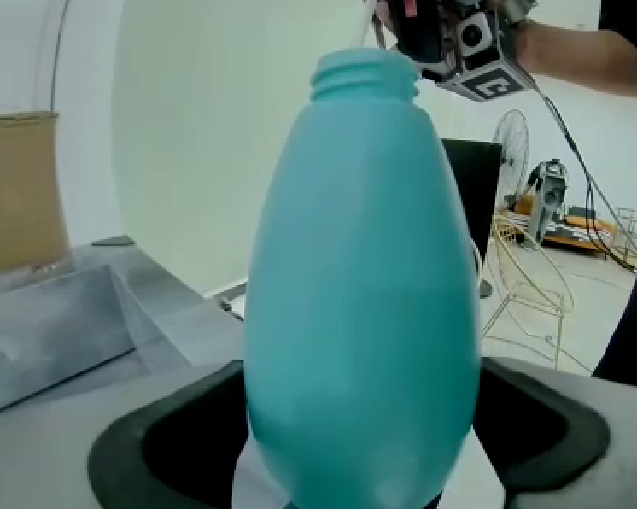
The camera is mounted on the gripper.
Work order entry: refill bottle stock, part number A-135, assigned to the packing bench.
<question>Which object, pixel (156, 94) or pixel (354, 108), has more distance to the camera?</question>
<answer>The more distant is pixel (156, 94).</answer>
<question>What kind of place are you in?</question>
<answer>An indoor room with pale walls</answer>
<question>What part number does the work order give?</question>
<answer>The part number given is A-135.</answer>
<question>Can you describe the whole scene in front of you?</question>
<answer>A teal, rounded bottle with an open threaded neck is held up close between dark gripper fingers. Behind it, a person's arm holds a device with a black-and-white square marker and trailing cables. The room has pale walls, with a cardboard box on the left and a fan and other equipment on the right.</answer>
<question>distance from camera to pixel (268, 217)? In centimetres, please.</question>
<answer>8.2 centimeters or so.</answer>
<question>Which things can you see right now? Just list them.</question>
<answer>Teal bottle, gripper fingers, handheld device with a marker, person's arm, cardboard box, fan, cables, wire stand</answer>
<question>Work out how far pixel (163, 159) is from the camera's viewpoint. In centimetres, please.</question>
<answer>Somewhere near 61.6 centimeters.</answer>
